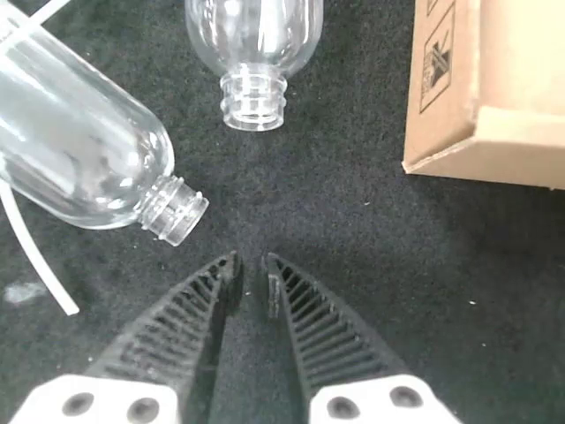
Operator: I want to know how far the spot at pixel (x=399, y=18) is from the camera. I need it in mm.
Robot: 157 mm
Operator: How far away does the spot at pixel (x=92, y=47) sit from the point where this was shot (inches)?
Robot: 6.3 in
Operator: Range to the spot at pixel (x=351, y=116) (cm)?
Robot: 15.6 cm
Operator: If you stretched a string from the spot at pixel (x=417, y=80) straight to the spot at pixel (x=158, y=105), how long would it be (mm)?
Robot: 99 mm
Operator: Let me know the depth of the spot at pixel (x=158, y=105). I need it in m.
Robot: 0.158 m
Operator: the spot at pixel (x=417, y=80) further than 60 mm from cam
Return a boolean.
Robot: true
